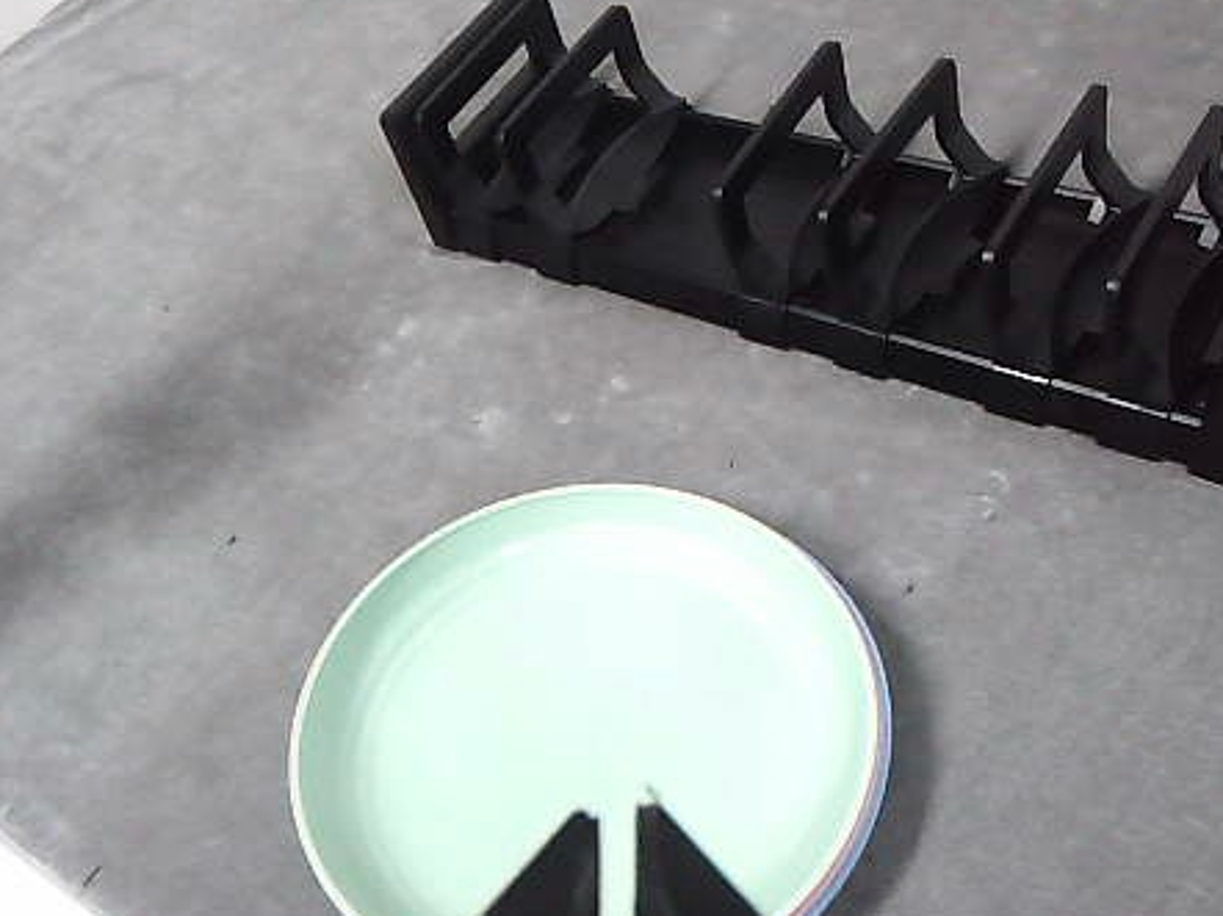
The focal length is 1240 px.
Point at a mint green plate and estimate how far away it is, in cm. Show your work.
Pixel: (599, 651)
Edges: (311, 672), (875, 813)
Apparent size = sqrt((875 - 311)^2 + (813 - 672)^2) = 581 px
Real size ≈ 20.7 cm
Depth = focal length * real size / apparent size = 1240 * 20.7 / 581 = 44.2 cm
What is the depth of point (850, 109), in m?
0.555
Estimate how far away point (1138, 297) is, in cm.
48.7
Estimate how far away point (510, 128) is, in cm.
56.9
